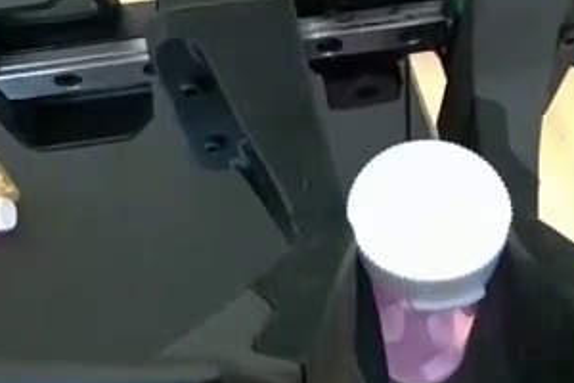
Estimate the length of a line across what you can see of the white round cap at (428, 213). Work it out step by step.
Actual size ≈ 2.8 cm
Edge pixels: (394, 294), (457, 146)
Size in pixels = sqrt((457 - 394)^2 + (294 - 146)^2) = 161 px
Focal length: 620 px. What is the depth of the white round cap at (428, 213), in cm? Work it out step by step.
Distance from the camera = focal length * actual size / size in pixels = 620 * 2.8 / 161 = 10.8 cm
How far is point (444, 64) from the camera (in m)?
0.17
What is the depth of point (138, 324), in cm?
45.3
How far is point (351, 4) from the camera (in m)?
0.15
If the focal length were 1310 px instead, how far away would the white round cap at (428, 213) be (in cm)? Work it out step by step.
Distance from the camera = focal length * actual size / size in pixels = 1310 * 2.8 / 161 = 22.8 cm
